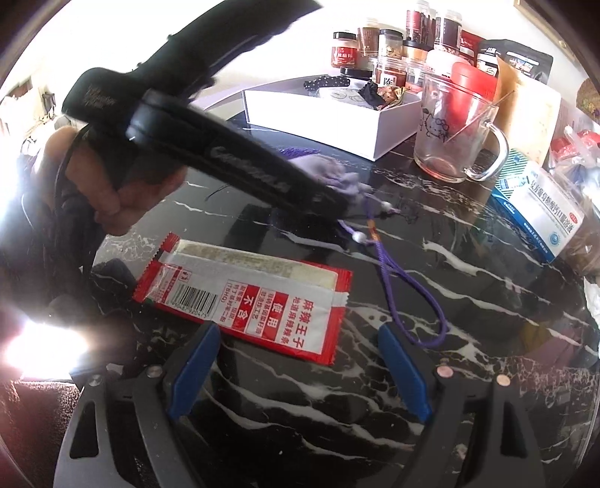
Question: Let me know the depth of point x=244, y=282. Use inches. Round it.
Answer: around 6 in

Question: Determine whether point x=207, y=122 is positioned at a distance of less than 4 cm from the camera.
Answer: no

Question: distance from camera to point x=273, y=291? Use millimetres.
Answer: around 139 mm

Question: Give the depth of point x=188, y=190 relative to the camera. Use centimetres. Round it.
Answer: around 21 cm

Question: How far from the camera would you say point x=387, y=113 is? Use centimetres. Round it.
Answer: around 20 cm

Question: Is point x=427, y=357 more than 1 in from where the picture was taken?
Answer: yes

